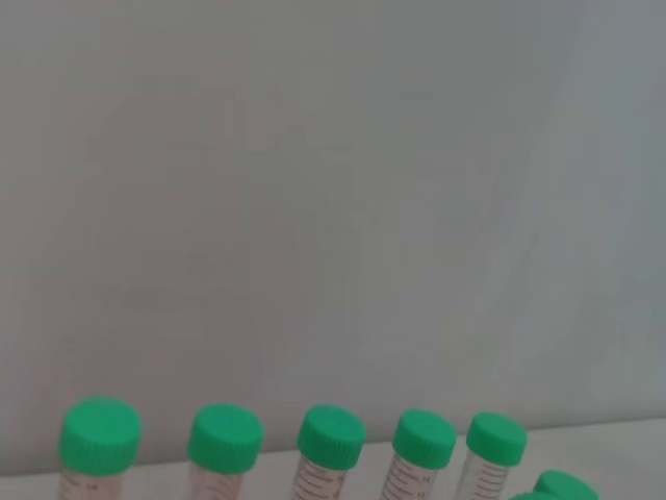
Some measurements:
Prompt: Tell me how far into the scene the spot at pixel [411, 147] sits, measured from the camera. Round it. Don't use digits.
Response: Thirty-eight centimetres

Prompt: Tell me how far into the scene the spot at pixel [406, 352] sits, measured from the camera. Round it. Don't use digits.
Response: Forty-three centimetres

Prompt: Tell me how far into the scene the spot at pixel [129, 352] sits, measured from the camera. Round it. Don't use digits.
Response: Thirty-four centimetres

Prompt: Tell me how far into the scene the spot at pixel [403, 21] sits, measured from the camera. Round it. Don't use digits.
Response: Thirty-five centimetres

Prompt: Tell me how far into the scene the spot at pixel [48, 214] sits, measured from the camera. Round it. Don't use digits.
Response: Thirty centimetres

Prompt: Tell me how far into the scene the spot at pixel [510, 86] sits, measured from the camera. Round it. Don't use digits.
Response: Forty centimetres

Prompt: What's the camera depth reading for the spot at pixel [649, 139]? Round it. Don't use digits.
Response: Forty-six centimetres

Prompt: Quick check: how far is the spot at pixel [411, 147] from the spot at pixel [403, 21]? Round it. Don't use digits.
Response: Seven centimetres

